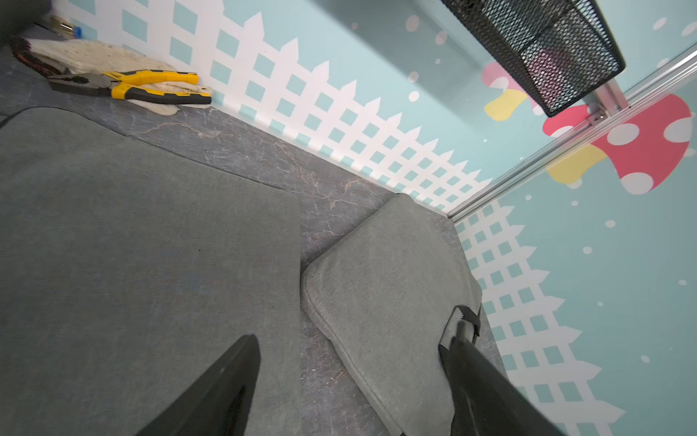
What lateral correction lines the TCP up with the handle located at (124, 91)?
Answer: 31.2 cm left
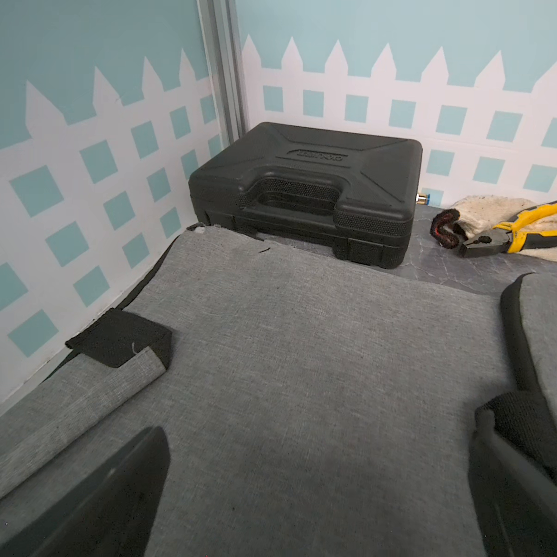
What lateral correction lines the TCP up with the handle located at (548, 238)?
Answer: 24.9 cm right
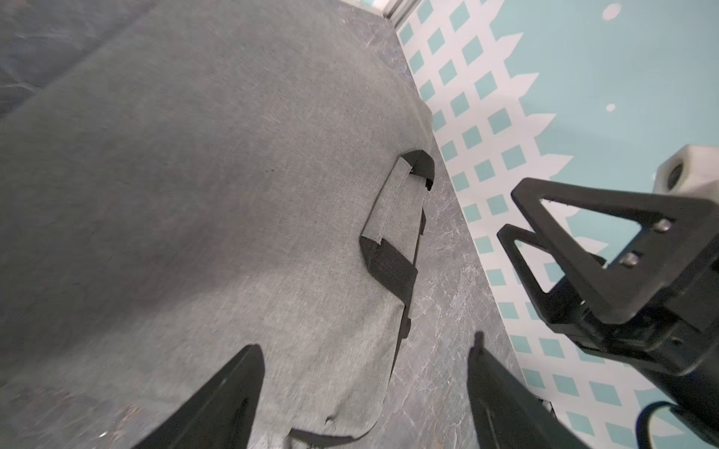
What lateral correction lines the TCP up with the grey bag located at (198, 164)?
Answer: 11.3 cm left
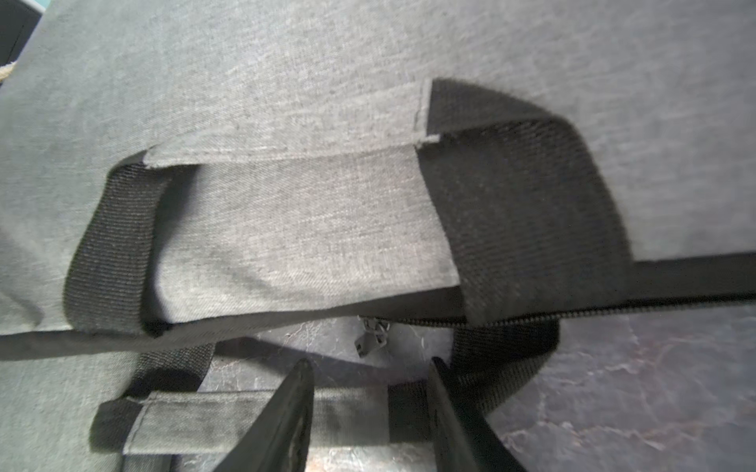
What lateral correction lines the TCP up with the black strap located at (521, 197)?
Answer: 3.6 cm right
